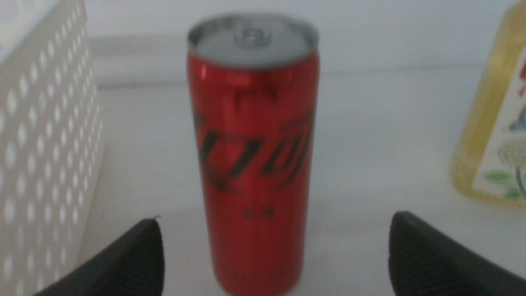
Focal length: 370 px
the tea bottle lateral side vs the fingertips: right
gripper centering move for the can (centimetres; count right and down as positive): -0.9, -1.7
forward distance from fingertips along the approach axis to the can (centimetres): 3.7
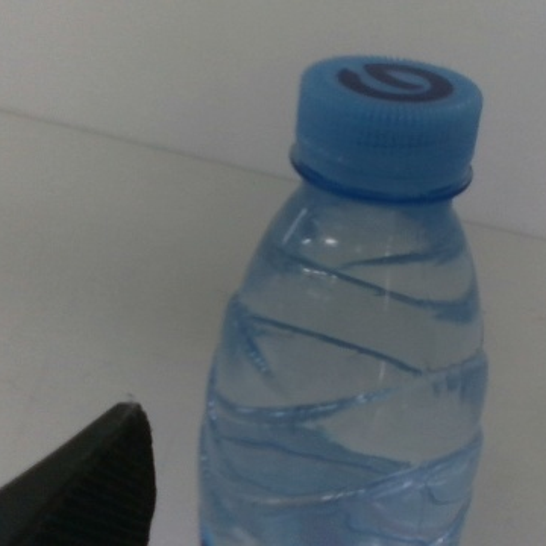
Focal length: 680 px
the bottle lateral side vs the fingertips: right
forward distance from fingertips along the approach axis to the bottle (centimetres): 20.3
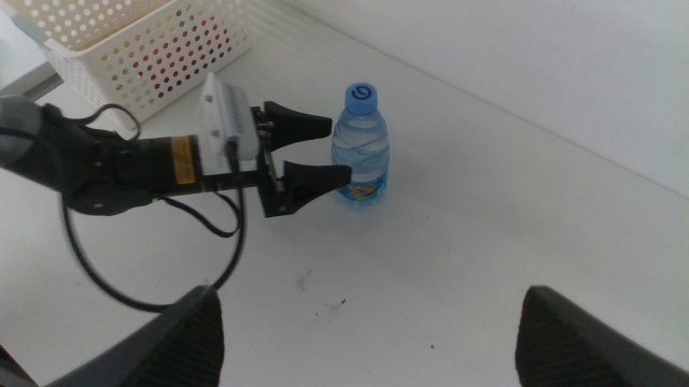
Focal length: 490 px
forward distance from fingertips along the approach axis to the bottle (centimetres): 38.1
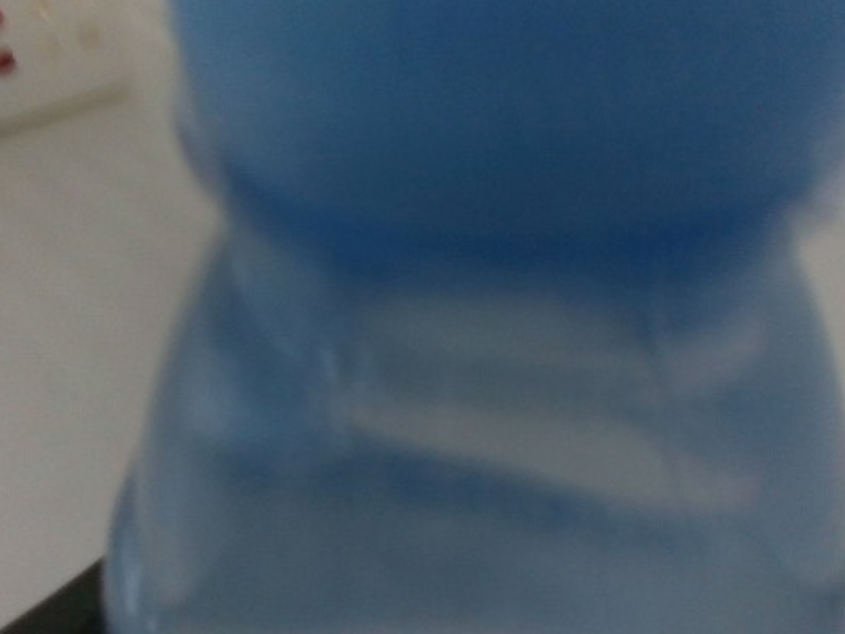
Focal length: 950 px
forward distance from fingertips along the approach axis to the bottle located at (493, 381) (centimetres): 13.5
